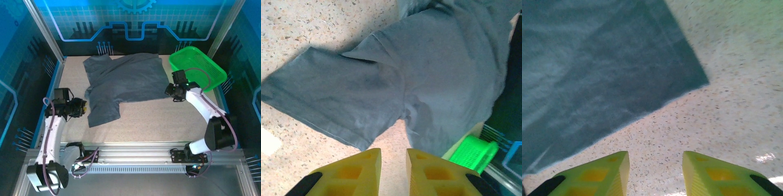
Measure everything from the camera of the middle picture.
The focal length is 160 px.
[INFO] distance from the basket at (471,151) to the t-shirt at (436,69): 49.1 centimetres
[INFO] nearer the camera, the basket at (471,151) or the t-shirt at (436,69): the t-shirt
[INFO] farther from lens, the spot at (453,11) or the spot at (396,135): the spot at (396,135)
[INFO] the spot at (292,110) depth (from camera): 19.6 centimetres
